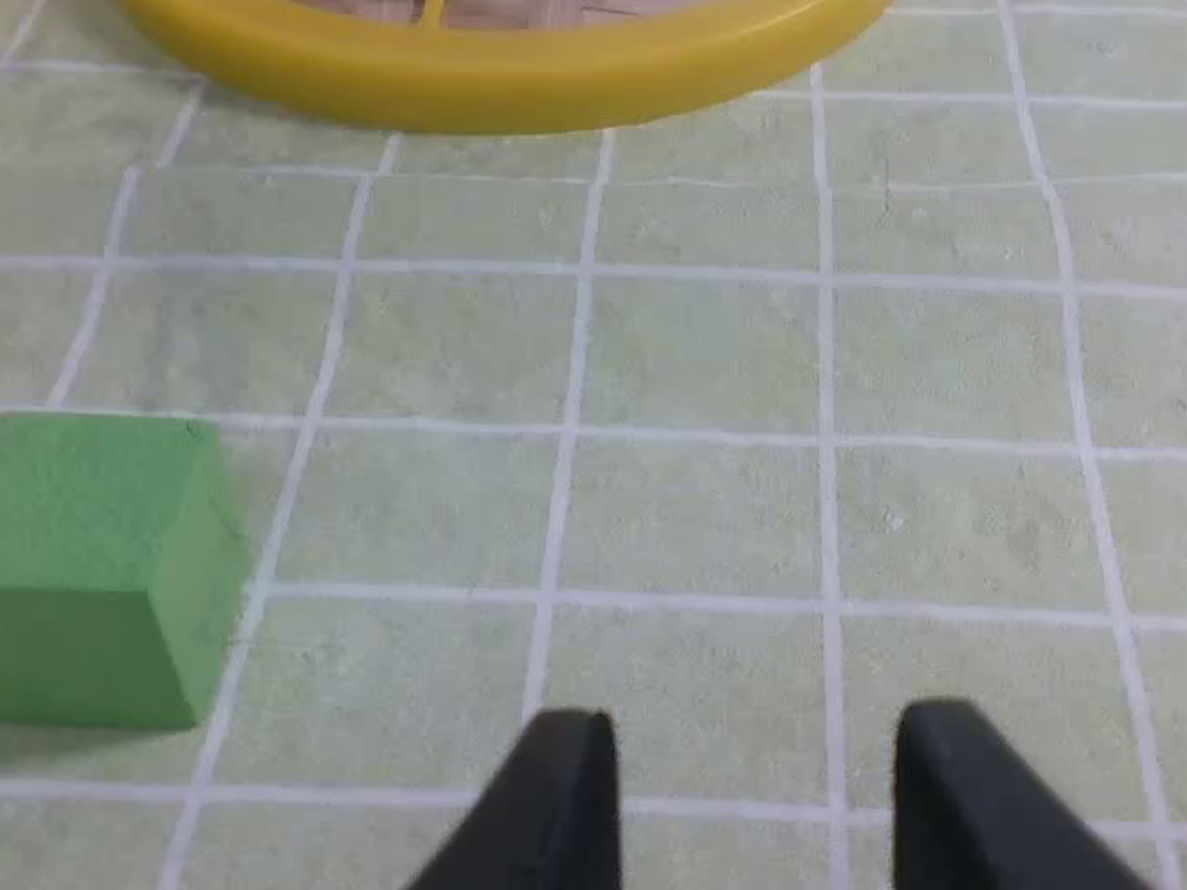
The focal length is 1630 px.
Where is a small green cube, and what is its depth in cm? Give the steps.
Location: (80, 579)
Edge pixels: (76, 726), (90, 414)
Size in the image = √((90 − 76)² + (726 − 414)²) = 312 px
Actual size ≈ 4.8 cm
Depth = focal length × actual size / size in the image = 1630 × 4.8 / 312 = 25.1 cm
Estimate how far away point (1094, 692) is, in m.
0.263
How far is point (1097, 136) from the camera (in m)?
0.377
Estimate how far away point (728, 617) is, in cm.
27.3
